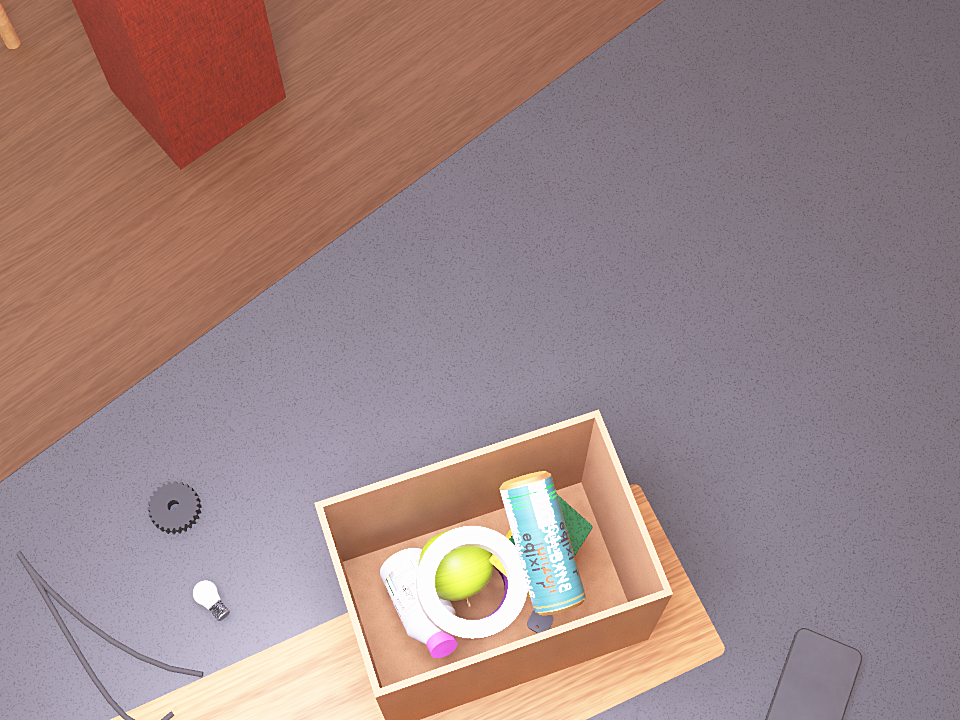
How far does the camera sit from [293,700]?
60.62 inches

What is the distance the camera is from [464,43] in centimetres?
273.9

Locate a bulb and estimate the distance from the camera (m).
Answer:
(210, 599), 1.559 m

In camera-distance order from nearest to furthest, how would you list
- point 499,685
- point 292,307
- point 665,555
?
1. point 499,685
2. point 665,555
3. point 292,307

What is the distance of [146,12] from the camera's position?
2.228m

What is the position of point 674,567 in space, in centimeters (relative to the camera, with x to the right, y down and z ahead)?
(21.9, 23.4, 159.5)

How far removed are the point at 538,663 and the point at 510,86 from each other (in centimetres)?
149.5

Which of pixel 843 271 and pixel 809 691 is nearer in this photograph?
pixel 809 691

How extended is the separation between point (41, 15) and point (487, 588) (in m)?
1.734

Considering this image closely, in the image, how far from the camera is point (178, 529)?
159.8 cm

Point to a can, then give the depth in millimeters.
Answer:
[543, 543], 1372 millimeters

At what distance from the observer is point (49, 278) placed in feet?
8.360

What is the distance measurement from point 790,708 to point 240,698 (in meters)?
0.596

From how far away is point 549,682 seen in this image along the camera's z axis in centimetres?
154.7

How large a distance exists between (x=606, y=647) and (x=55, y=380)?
4.350 ft

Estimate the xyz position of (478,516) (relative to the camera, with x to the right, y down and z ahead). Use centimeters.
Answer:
(-0.2, 17.8, 161.5)

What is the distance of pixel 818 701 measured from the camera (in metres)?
1.530

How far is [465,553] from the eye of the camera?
1450 millimetres

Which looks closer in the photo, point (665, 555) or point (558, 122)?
point (665, 555)
